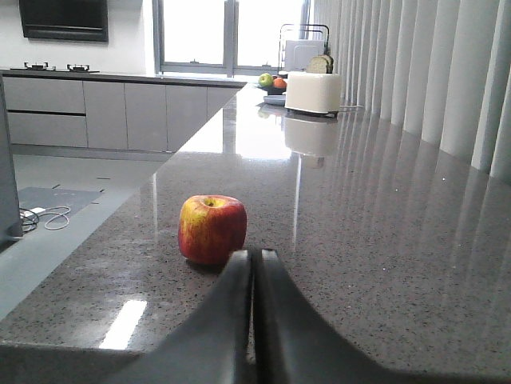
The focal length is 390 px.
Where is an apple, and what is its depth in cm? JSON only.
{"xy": [211, 231], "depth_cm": 38.2}
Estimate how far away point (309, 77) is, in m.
1.606
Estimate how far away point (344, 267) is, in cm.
41.7
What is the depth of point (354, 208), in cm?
59.4
